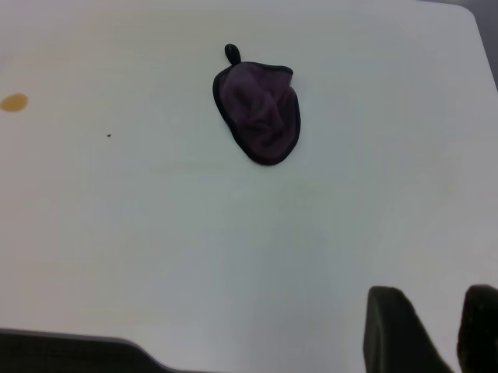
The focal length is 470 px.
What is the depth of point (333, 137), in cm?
60.8
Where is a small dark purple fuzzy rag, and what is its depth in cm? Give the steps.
Pixel: (254, 96)
Edge pixels: (213, 91), (300, 126)
Size in pixels = sqrt((300 - 213)**2 + (126 - 91)**2) = 94 px
Physical size ~ 12.5 cm
Distance from the camera = focal length * physical size / size in pixels = 470 * 12.5 / 94 = 62.5 cm
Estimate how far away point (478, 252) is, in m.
0.535
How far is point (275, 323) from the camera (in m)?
0.476
